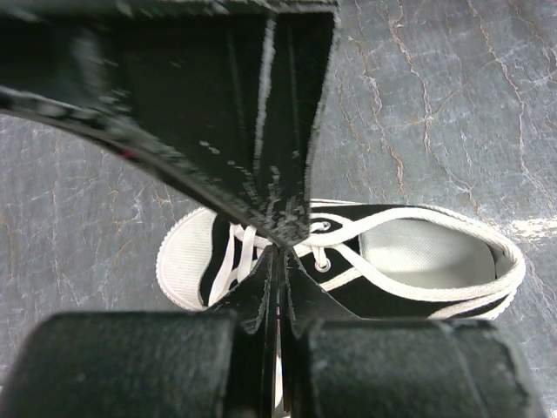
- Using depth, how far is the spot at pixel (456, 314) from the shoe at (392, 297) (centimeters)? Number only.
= 3.6
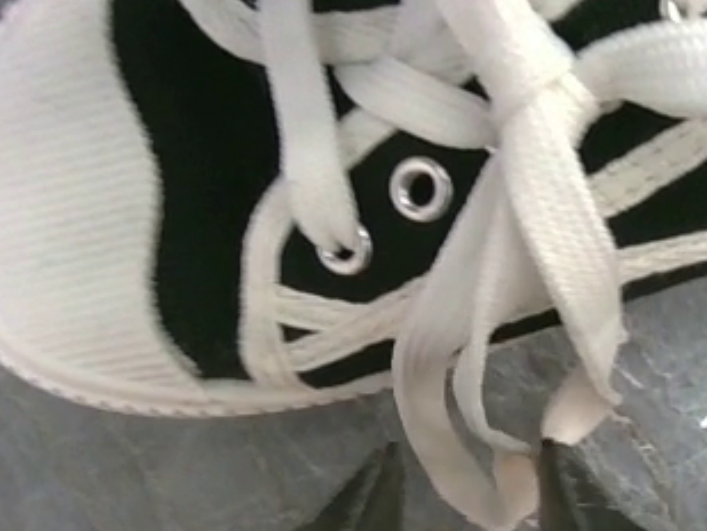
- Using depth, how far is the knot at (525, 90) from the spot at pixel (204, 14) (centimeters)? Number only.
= 6.5
